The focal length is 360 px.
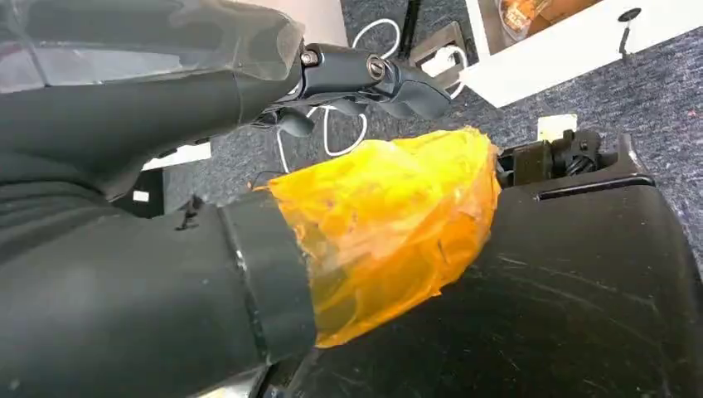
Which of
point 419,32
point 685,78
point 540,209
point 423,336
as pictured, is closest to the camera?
point 423,336

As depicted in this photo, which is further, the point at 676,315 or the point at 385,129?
the point at 385,129

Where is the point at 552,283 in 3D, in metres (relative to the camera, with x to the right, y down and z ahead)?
(0.054, 0.023, 0.098)

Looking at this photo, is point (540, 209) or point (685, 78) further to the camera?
point (685, 78)

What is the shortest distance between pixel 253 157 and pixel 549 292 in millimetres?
1187

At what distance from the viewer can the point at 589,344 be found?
77 mm

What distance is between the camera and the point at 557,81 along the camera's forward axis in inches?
23.88

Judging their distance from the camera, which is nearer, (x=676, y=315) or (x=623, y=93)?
(x=676, y=315)

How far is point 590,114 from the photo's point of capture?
1.904ft

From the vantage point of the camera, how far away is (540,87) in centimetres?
62.3

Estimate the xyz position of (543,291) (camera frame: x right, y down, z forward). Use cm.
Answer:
(5.1, 2.5, 9.7)

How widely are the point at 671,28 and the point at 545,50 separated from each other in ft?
0.561

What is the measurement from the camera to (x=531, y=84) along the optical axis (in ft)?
2.006

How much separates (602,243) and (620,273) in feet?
0.053

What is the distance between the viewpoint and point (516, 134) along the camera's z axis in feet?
2.156

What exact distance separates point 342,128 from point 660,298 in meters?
0.916

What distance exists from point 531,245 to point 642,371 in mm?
55

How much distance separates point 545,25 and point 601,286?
26.05 inches

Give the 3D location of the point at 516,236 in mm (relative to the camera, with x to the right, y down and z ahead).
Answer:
(58, 13, 130)

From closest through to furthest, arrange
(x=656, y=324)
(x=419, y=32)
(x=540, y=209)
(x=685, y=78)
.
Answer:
(x=656, y=324) < (x=540, y=209) < (x=685, y=78) < (x=419, y=32)

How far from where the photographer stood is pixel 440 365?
0.091 metres

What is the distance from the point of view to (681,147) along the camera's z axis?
50.5 cm

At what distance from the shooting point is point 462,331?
9.7 cm
